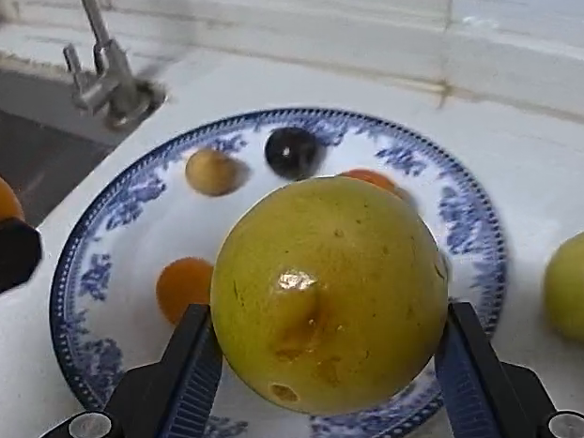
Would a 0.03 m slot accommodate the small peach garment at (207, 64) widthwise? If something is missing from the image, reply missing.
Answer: missing
